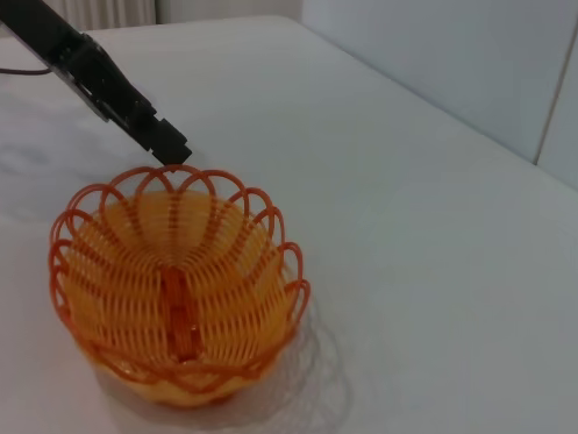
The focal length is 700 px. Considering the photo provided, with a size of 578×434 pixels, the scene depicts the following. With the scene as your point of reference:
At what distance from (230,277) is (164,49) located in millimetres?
440

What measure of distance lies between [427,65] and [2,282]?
17.02 inches

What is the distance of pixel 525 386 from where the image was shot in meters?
0.350

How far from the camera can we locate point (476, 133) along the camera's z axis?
24.12 inches

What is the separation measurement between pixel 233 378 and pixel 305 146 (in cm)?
31.2

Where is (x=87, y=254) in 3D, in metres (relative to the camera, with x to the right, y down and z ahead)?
(-0.107, 0.020, 0.372)

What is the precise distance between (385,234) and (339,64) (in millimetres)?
329

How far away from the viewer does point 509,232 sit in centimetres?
47.7

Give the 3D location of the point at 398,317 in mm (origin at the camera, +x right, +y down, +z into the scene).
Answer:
(60, 55, 390)

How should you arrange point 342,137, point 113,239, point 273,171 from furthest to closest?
point 342,137, point 273,171, point 113,239

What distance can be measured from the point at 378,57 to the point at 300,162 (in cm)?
23.4

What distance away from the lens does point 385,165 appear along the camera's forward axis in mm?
550

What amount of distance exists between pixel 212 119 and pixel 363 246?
0.221 meters

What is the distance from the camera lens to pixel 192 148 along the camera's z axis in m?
0.557

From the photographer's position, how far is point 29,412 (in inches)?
12.44

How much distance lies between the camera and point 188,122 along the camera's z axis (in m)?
0.599

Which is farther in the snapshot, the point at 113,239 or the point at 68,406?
the point at 113,239

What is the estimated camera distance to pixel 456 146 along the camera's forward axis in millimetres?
590

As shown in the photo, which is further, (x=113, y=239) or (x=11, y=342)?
(x=113, y=239)

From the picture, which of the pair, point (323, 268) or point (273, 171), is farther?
point (273, 171)

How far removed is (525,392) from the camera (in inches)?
13.67

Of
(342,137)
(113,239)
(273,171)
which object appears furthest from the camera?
(342,137)

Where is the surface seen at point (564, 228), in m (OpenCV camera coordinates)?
(0.186, 0.008, 0.485)
